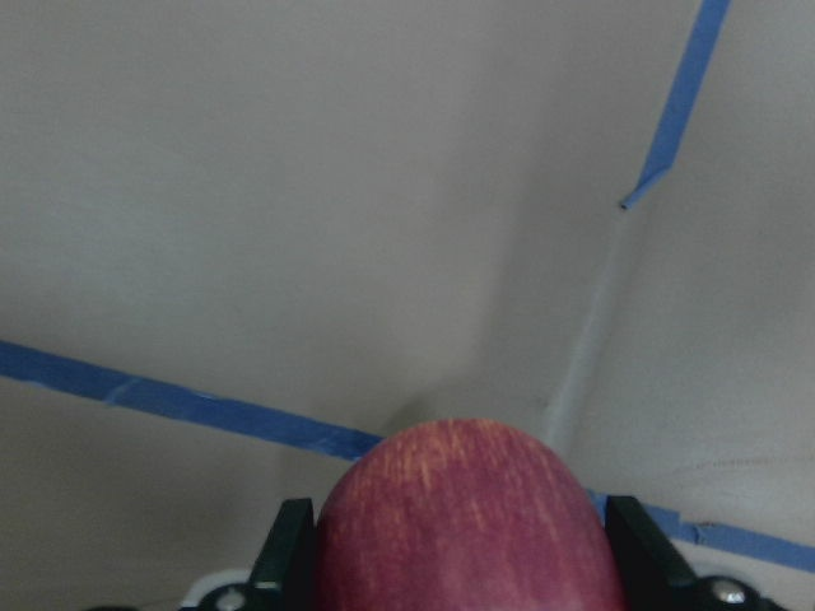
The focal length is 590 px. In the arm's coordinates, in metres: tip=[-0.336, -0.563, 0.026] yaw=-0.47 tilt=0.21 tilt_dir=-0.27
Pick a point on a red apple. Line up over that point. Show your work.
Red apple: at (460, 516)
Spot straight below the gripper: (430, 478)
Gap right in the picture: about -0.010 m, ignoring height (the point only appears right of the landing spot because of the viewpoint)
Gap up in the picture: about 0.018 m, ignoring height (the point only appears below the landing spot because of the viewpoint)
Picture right, in the arm's axes = (cos(yaw), sin(yaw)) = (cos(-0.47), sin(-0.47)) = (0.892, -0.453)
Picture up, in the arm's axes = (-sin(yaw), cos(yaw)) = (0.453, 0.892)
Move = gap right * picture right + gap up * picture up = -0.010 * (0.892, -0.453) + 0.018 * (0.453, 0.892) = (-0.001, 0.021) m
New position = tip + move = (-0.336, -0.563) + (-0.001, 0.021) = (-0.337, -0.542) m
Distance to move = sqrt((-0.001)^2 + 0.021^2) = 0.021 m
Lined up already (within 0.02 m)? 0.021 >= 0.02, so no
